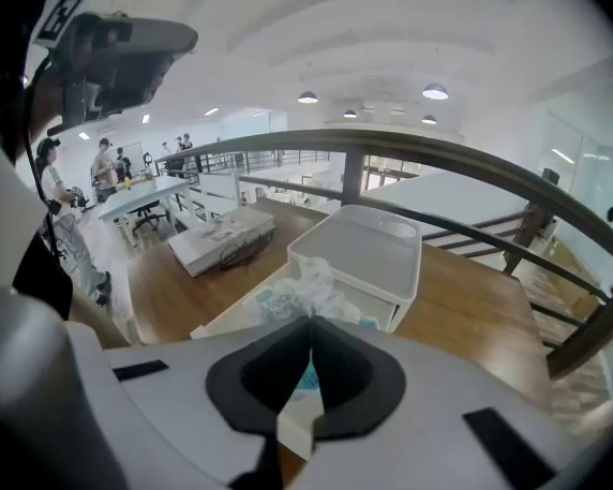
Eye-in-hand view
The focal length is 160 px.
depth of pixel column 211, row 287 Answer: 12.3 inches.
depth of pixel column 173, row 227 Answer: 86.3 inches.
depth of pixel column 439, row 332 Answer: 8.1 inches.
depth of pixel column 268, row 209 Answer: 25.6 inches.
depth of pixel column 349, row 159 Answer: 20.1 inches.
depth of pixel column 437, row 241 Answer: 65.2 inches.
